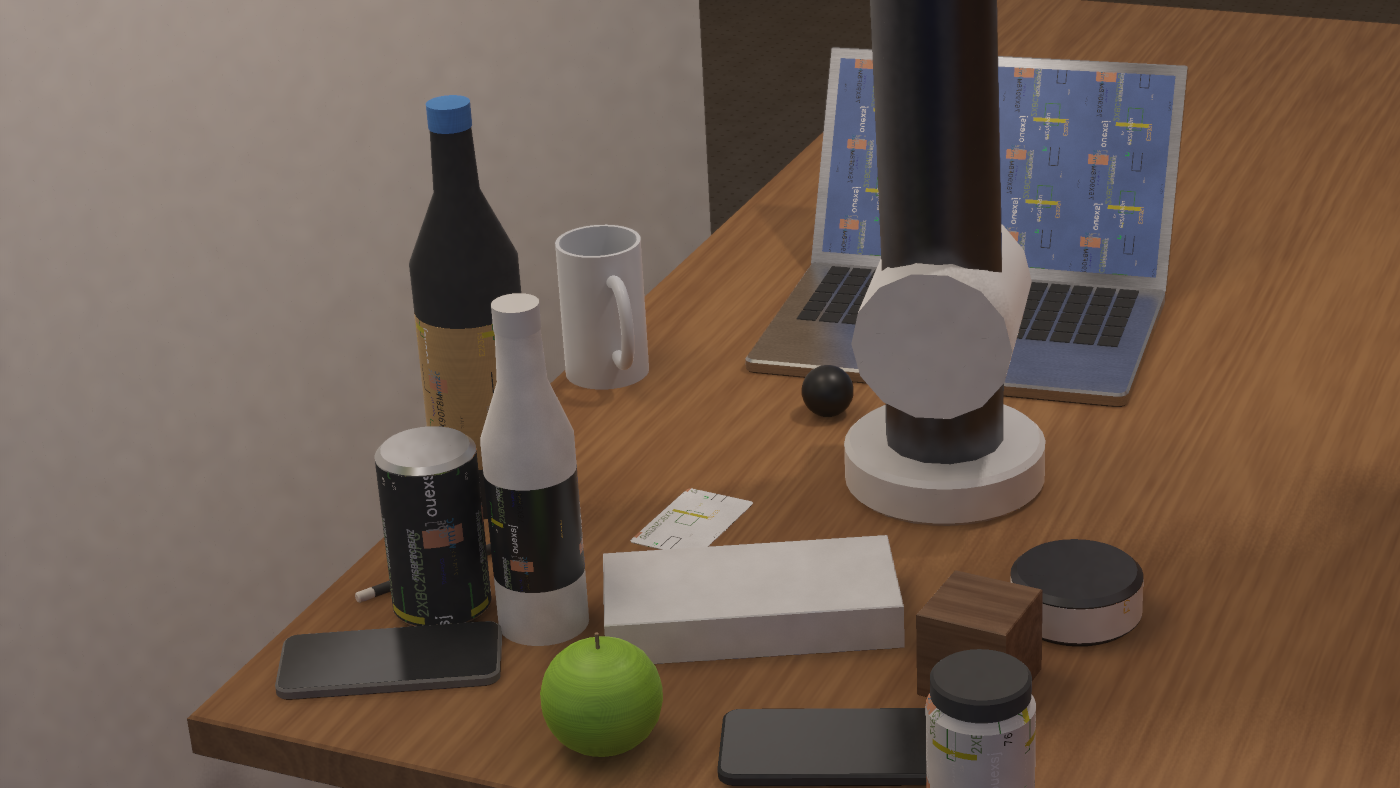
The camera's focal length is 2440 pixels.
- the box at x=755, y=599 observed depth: 1.56 m
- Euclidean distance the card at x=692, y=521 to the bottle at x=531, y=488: 0.22 m
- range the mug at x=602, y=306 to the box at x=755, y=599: 0.40 m
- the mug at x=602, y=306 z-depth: 1.89 m
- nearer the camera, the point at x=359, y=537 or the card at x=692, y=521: The card at x=692, y=521
